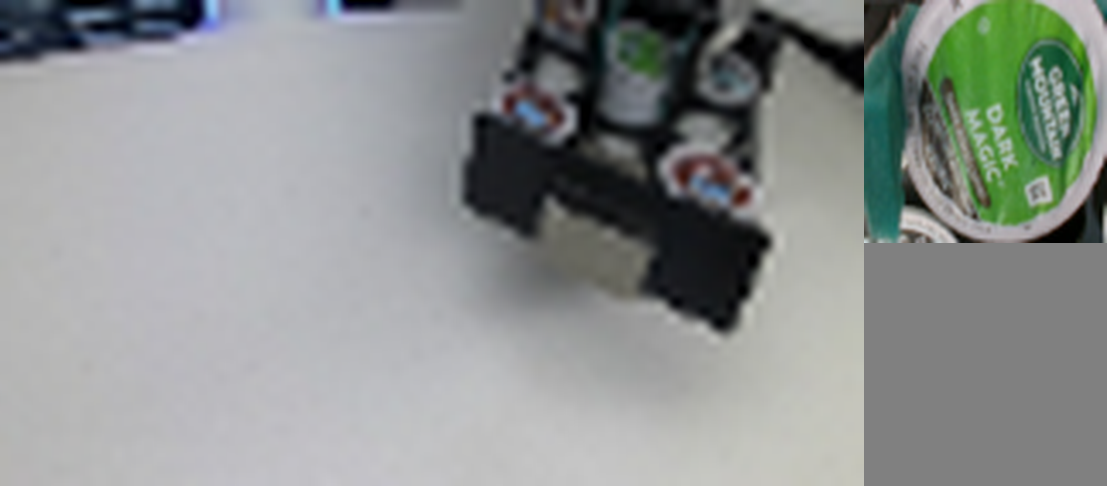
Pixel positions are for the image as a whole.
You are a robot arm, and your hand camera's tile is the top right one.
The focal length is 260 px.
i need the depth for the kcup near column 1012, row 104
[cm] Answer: Roughly 10.6 centimeters.
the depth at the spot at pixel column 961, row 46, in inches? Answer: About 4.0 inches.
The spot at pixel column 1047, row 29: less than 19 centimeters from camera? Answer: yes
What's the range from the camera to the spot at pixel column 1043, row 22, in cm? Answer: About 9.5 centimeters.
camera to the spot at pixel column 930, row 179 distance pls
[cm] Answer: 12.2 centimeters or so.
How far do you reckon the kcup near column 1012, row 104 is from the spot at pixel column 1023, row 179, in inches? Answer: I'd say 1.4 inches.
